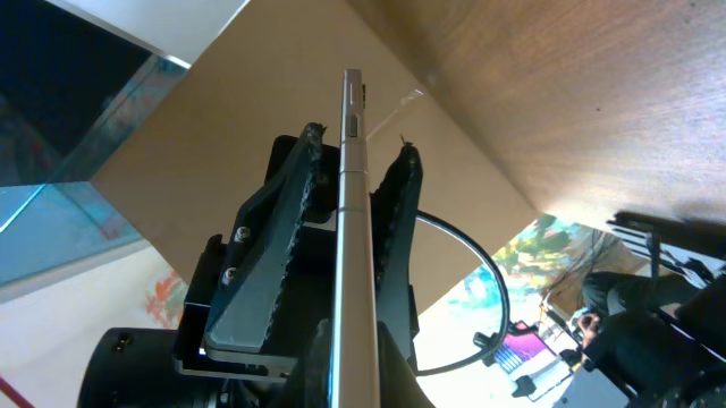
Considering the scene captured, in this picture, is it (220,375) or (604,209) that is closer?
(220,375)

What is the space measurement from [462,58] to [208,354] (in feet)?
1.69

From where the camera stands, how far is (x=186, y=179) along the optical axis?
93.2 centimetres

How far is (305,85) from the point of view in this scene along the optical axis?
0.88 m

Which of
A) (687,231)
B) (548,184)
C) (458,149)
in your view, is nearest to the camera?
(687,231)

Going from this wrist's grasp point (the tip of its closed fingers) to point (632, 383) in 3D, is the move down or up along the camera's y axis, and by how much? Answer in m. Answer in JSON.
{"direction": "down", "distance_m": 0.113}

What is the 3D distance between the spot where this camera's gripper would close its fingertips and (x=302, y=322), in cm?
6.2

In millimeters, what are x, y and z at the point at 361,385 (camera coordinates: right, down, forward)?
(0, 32, 63)

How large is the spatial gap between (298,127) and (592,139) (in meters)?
0.64

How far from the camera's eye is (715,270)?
34.0 centimetres

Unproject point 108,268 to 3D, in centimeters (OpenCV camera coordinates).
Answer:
(-107.9, 28.0, 156.6)

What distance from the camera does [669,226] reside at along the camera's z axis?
407mm

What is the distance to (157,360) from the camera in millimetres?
192

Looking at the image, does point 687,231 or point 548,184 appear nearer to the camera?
point 687,231

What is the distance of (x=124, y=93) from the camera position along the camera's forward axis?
993 mm

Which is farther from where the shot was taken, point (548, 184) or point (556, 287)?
point (556, 287)

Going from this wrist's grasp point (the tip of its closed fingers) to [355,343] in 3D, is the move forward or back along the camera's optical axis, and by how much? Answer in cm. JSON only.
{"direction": "back", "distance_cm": 2.7}

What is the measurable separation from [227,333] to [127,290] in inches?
84.63

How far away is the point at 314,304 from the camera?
0.16 metres

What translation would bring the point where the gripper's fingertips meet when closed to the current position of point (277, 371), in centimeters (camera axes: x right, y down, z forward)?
(-3.2, 3.1, 5.0)

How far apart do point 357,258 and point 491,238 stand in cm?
86.4

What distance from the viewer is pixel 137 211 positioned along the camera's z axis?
3.137ft

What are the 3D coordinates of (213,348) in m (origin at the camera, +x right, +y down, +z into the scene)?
(-0.053, 0.052, 0.132)

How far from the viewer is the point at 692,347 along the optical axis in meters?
0.29

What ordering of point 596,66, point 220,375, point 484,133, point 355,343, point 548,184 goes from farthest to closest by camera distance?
point 484,133 → point 548,184 → point 596,66 → point 220,375 → point 355,343

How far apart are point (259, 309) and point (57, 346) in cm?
192.4

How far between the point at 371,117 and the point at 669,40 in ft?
2.18
